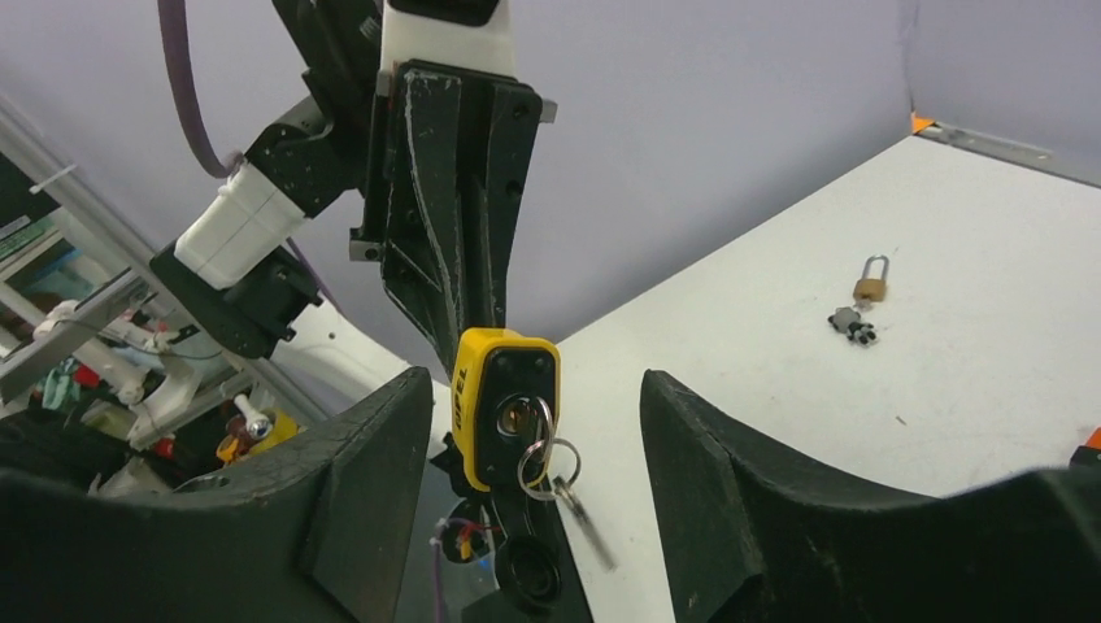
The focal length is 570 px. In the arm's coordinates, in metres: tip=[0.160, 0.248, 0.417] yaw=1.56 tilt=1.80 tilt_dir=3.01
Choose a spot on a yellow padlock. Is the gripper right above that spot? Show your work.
Yellow padlock: at (504, 403)
Going straight down, the gripper lands: below the picture
Offset right in the picture ≈ -0.019 m
Offset up in the picture ≈ 0.015 m
Picture right, in the arm's axes = (cos(yaw), sin(yaw)) = (cos(1.56), sin(1.56)) = (0.011, 1.000)
Picture up, in the arm's axes = (-sin(yaw), cos(yaw)) = (-1.000, 0.011)
Move = offset right × picture right + offset up × picture up = -0.019 × (0.011, 1.000) + 0.015 × (-1.000, 0.011) = (-0.015, -0.019) m
Target = tip + move = (0.160, 0.248) + (-0.015, -0.019) = (0.145, 0.229) m
Distance to move = √((-0.015)² + (-0.019)²) = 0.024 m
Lined up (within 0.02 m)? 0.024 ≥ 0.02, so no
